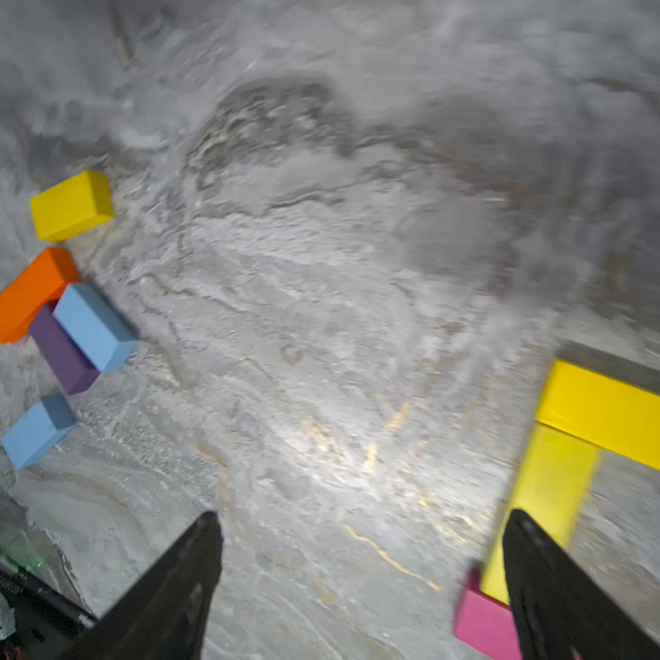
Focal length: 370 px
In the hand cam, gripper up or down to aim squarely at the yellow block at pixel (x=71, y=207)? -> Up
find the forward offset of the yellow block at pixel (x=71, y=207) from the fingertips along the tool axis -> 8.0 inches
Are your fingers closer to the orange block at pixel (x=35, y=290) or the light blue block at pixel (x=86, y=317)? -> The light blue block
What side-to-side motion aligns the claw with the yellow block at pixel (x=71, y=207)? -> 8.2 inches to the left
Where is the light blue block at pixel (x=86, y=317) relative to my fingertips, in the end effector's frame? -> 7.8 inches to the left, then 1.0 inches down, then 6.7 inches forward
